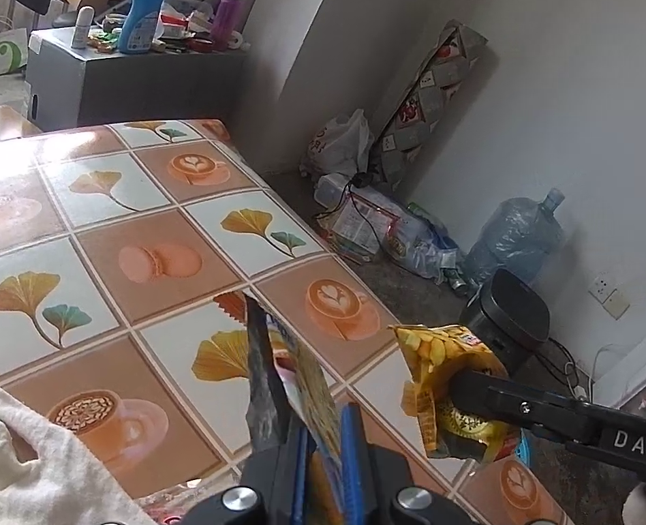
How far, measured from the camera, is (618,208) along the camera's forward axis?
3.950 ft

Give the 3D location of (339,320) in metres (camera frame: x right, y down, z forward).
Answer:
(0.012, 0.042, 0.304)

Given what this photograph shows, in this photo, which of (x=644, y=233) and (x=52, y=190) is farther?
(x=644, y=233)

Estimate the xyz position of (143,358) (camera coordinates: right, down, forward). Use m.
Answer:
(-0.101, 0.052, 0.214)

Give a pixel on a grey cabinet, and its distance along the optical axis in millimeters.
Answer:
(128, 84), 854 millimeters

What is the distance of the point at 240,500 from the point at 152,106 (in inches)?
42.96

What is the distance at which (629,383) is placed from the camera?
1.10 m

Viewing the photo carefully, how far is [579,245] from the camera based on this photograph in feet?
4.34

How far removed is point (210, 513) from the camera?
6.5 centimetres

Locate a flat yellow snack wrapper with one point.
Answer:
(302,399)

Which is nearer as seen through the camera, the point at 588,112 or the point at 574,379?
the point at 588,112

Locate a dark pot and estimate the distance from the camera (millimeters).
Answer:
[506,319], 1021 millimeters

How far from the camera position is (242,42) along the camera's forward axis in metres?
1.14

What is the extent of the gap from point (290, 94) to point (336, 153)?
276 mm

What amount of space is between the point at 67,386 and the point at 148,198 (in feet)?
0.60

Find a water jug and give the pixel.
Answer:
[516, 234]

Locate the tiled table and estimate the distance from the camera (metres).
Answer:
(46,241), 0.246 metres

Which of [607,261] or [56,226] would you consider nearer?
[56,226]

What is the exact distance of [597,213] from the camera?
1.26 metres

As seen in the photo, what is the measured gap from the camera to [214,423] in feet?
0.67

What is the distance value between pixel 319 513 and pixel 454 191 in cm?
161.0

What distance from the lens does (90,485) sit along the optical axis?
0.465 feet
